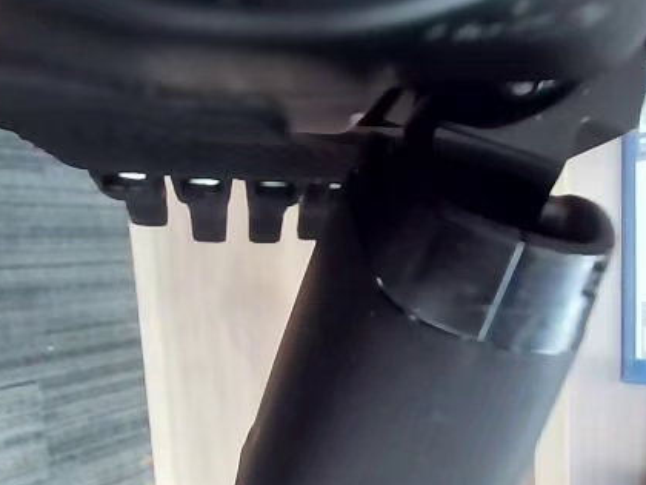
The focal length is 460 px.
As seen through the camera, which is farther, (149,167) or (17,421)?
(17,421)

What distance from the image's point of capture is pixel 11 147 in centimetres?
46.9

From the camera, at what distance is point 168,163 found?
7.2cm

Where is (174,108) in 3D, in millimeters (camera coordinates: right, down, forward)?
(-17, -15, 53)

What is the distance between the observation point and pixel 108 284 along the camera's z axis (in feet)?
1.718

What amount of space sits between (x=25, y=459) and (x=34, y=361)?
0.343ft

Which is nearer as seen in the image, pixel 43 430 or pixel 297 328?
pixel 297 328

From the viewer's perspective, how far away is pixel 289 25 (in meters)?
0.043

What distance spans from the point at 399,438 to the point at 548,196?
0.031 metres

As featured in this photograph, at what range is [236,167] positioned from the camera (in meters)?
0.073

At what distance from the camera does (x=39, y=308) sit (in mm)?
464

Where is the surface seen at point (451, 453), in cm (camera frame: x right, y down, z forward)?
(1.4, 2.3, 4.9)

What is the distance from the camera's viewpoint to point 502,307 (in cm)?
4.6

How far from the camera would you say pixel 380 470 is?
0.049 metres

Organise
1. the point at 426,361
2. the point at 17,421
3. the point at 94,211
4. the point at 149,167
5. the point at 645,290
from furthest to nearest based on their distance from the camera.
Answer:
the point at 94,211, the point at 17,421, the point at 645,290, the point at 149,167, the point at 426,361

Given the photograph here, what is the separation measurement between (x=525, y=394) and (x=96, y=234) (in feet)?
1.816

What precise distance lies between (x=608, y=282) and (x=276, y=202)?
284mm

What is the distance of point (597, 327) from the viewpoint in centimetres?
29.4

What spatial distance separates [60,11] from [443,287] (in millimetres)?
42

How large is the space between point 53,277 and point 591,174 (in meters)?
0.491

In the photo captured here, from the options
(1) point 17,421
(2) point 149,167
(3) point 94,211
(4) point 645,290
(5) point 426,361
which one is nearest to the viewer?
(5) point 426,361

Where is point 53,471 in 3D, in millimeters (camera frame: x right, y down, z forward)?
(-296, 248, 448)
